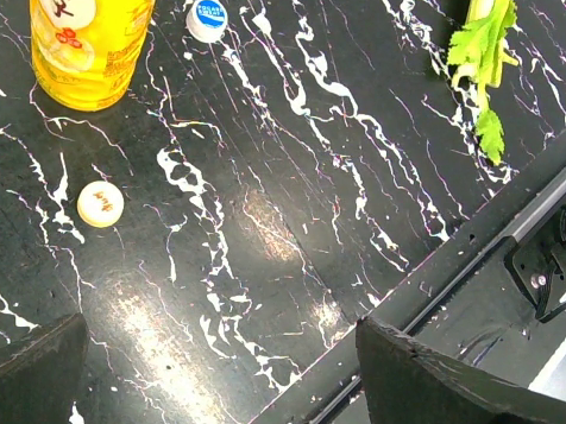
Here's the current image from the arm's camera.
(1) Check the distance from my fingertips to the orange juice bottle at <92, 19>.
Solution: Approx. 18.0 centimetres.
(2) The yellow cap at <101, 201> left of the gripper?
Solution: Yes.
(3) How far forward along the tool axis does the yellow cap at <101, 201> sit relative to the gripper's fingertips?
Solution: Approx. 15.3 centimetres.
